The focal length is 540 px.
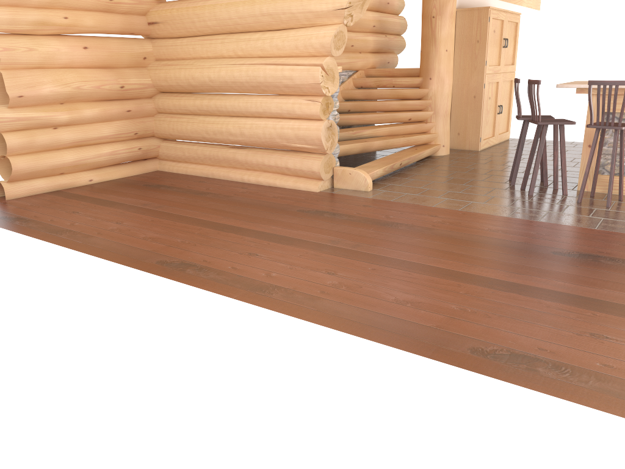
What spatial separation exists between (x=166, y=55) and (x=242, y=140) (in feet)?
6.24

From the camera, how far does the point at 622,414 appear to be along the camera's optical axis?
8.00 feet

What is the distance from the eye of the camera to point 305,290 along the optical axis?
3.85 metres

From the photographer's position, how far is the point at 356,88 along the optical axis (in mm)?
9526

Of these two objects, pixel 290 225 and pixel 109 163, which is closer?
pixel 290 225

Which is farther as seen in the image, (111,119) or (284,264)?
(111,119)

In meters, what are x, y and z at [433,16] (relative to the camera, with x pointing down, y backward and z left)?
(-3.52, -8.73, -1.95)

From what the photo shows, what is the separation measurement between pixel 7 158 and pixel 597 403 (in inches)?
277

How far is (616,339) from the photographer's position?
309cm

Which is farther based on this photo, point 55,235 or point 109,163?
point 109,163

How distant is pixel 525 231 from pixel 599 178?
6.90ft

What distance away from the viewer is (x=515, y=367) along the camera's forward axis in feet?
9.29

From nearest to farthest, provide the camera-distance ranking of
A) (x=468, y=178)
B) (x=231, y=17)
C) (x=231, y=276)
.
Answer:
1. (x=231, y=276)
2. (x=231, y=17)
3. (x=468, y=178)

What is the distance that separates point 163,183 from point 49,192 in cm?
145

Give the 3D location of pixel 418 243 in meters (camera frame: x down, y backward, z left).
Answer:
(0.08, -4.81, -0.94)

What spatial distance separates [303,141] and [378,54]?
396cm

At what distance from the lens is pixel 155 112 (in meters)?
8.32

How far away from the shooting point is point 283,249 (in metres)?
4.72

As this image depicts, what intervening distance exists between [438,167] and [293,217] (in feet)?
11.4

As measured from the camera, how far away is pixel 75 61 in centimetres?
720

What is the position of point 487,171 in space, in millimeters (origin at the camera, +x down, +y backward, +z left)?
(-922, -7903, -2562)

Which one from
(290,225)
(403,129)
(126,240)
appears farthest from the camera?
(403,129)

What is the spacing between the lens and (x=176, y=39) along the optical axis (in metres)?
7.83
